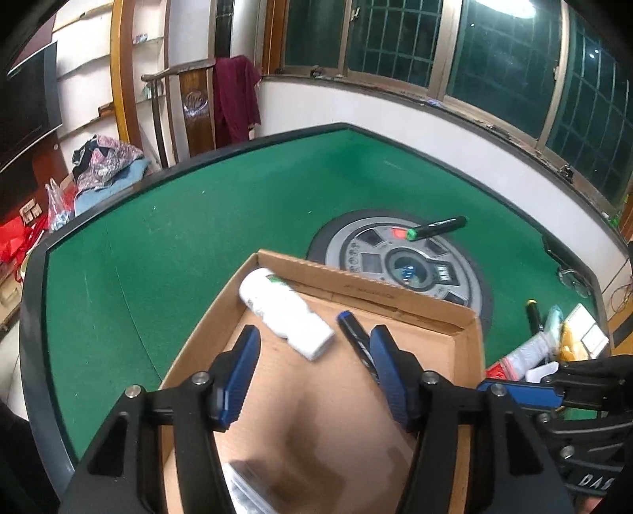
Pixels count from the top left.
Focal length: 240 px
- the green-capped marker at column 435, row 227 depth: 30.7cm
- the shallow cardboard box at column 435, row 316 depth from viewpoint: 19.0cm
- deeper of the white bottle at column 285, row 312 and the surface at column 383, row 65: the surface at column 383, row 65
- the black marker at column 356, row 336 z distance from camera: 18.1cm
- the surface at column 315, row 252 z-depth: 26.6cm
